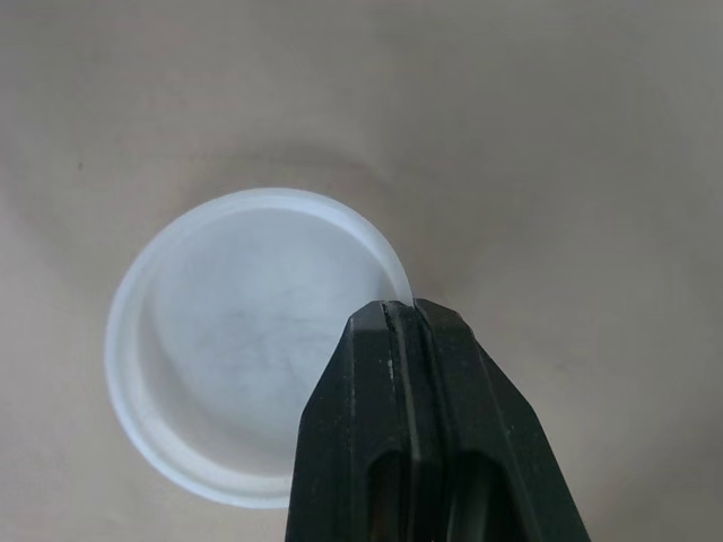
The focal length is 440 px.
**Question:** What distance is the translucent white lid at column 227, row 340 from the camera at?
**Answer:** Around 4.1 in

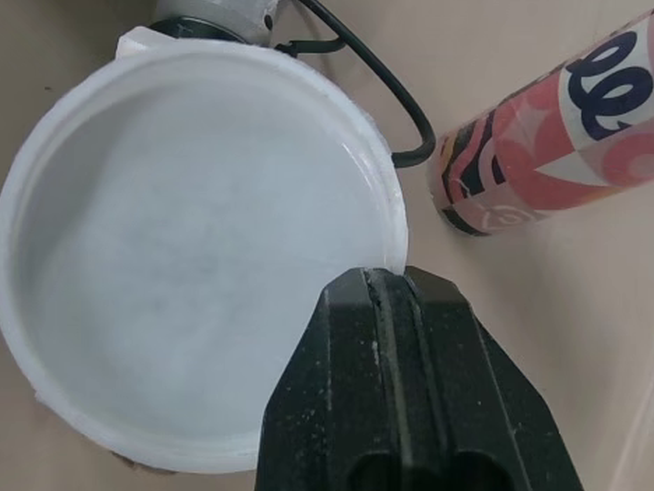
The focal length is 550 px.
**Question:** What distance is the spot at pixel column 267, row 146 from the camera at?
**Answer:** Around 4.3 in

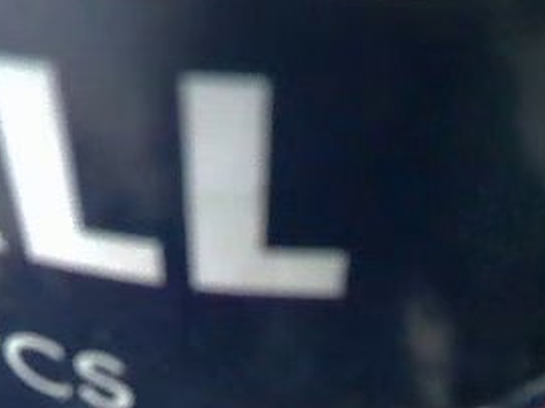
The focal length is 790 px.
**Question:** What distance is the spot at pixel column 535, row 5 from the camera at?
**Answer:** Around 1.4 in

